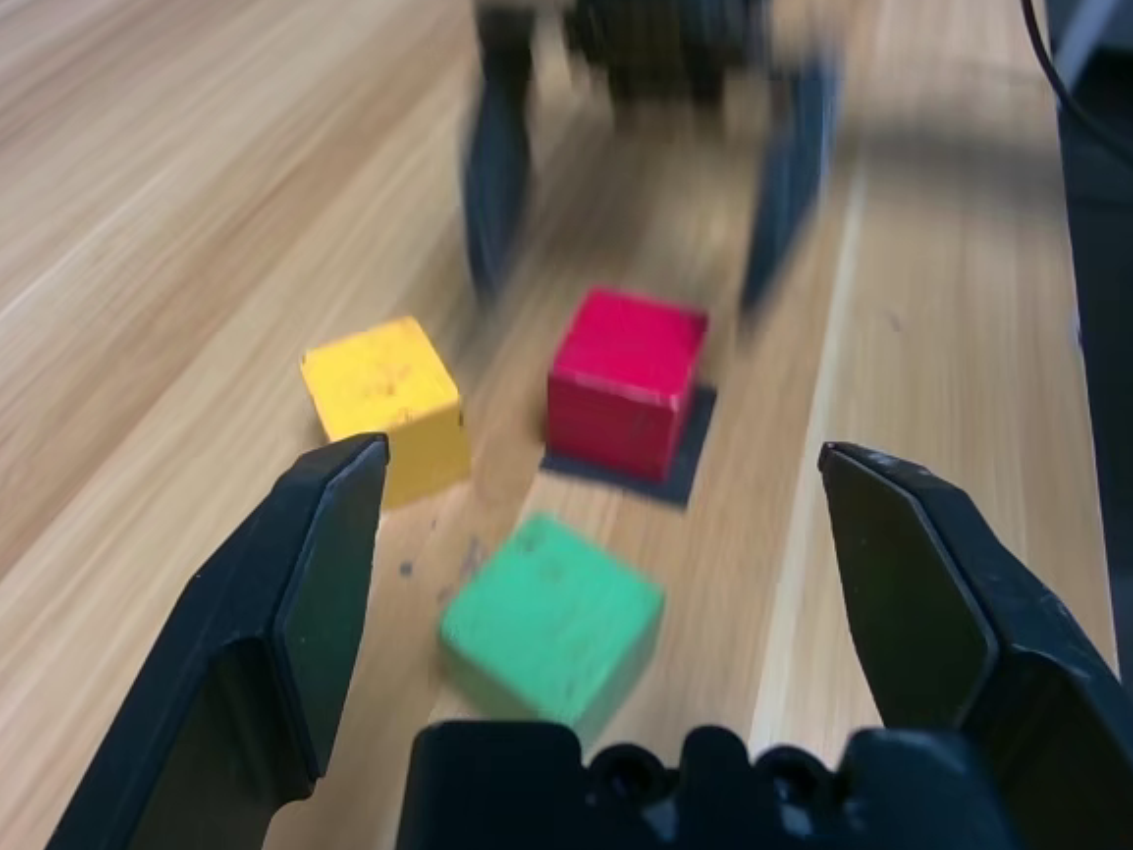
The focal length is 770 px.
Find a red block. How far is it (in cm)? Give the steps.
Position in the image: (621, 375)
Opposite edges: (598, 464), (645, 299)
Size in pixels = sqrt((645 - 598)^2 + (464 - 299)^2) = 172 px
Actual size ≈ 5.5 cm
Distance = focal length * actual size / size in pixels = 770 * 5.5 / 172 = 24.6 cm
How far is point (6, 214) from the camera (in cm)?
34.3
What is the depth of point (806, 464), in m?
0.255
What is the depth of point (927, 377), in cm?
27.8
